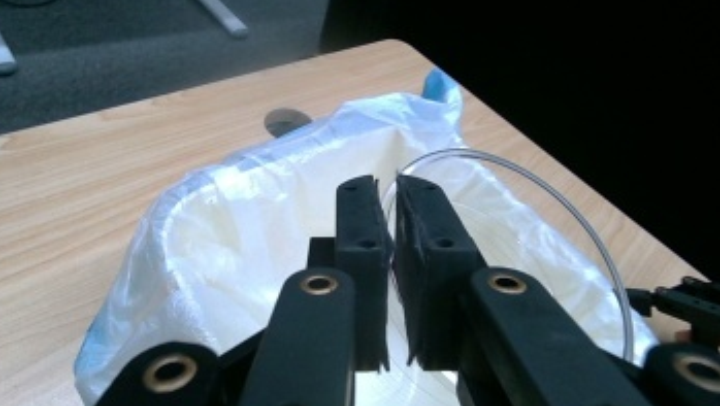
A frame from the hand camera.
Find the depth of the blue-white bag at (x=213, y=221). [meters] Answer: 0.181
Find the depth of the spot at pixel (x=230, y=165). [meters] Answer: 0.184
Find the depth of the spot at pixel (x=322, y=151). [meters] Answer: 0.210
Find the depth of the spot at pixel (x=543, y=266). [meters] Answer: 0.215
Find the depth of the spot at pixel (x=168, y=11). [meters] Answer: 1.648
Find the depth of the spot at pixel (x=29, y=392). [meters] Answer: 0.236
